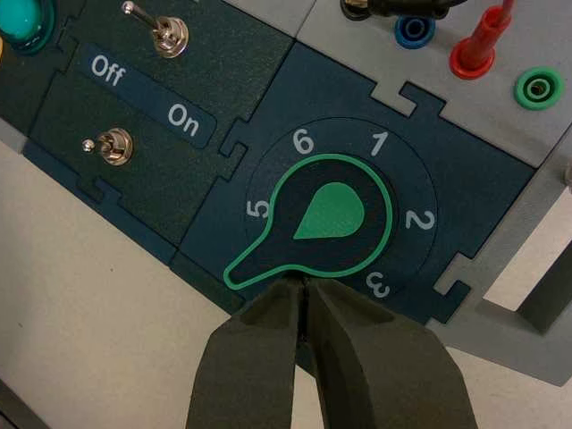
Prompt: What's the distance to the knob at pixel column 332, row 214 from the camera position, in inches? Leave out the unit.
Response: 5

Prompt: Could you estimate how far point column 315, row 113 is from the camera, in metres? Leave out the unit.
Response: 0.15

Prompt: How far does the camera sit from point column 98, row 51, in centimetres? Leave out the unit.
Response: 17

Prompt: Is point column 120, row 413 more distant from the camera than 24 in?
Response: No.

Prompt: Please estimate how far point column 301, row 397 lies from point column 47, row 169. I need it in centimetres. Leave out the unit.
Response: 20

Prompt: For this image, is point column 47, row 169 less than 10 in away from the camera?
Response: Yes.

